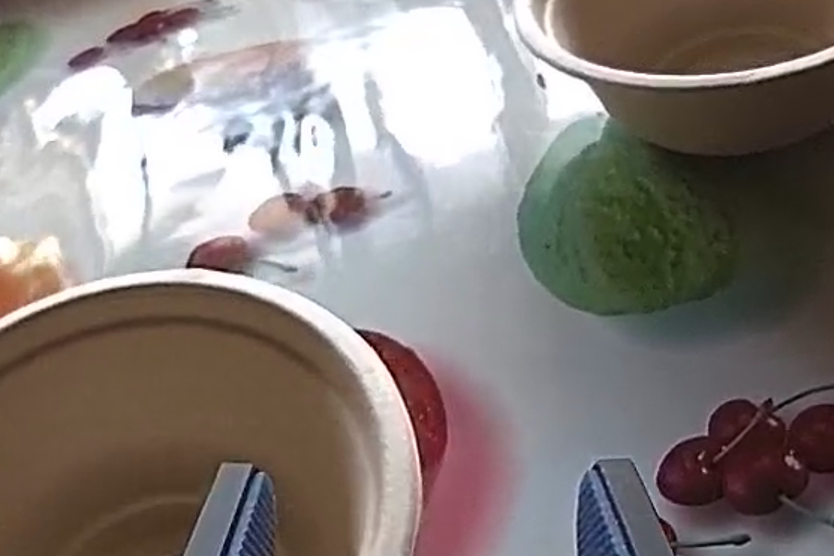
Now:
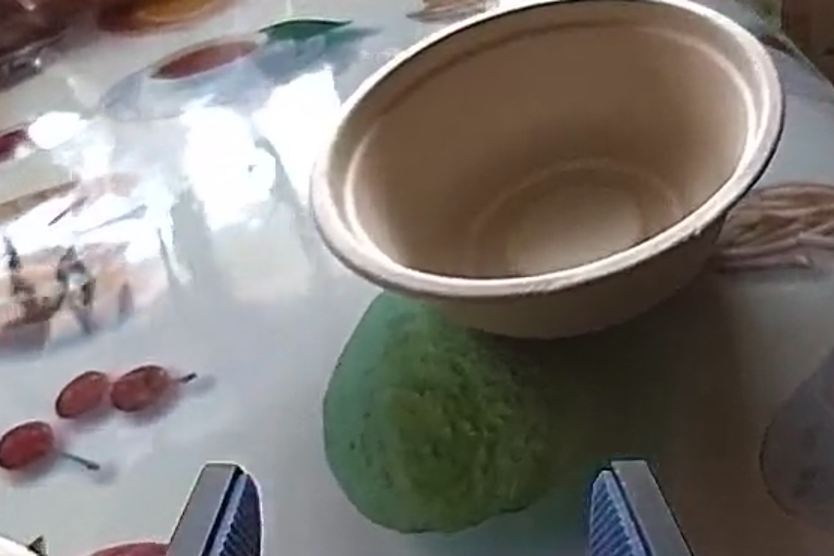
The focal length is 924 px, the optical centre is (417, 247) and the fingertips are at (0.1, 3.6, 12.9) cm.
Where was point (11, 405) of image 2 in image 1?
[199, 226]
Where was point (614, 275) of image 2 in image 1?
[794, 74]
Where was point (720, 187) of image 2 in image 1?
out of view
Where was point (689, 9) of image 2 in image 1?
out of view
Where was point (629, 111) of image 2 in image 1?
out of view
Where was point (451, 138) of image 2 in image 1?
[630, 0]
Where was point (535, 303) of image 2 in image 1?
[723, 99]
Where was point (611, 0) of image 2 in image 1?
out of view
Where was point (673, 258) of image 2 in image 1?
out of view
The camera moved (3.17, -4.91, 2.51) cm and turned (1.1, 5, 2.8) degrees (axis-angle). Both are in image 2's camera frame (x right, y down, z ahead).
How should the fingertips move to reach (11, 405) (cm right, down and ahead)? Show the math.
Same point in image 1: (199, 226)
Lens distortion: too large to triangulate
Depth by eye: about 27.8 cm
Right of the camera: about -13.3 cm
Down from the camera: about 5.1 cm
Offset = (right, down, depth) - fingertips = (-13.3, 5.1, 27.8) - (0.1, 3.6, 12.9) = (-13.4, 1.5, 14.9) cm
Would closing now pinch that exact spot? no
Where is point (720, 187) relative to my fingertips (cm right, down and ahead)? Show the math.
Same point in image 1: out of view, so can't triangulate
Depth by eye: about 20.2 cm
Right of the camera: about 6.9 cm
Down from the camera: about -1.4 cm
Offset = (right, down, depth) - fingertips = (6.9, -1.4, 20.2) - (0.1, 3.6, 12.9) = (6.8, -5.0, 7.3) cm
Would closing now pinch that exact spot? no
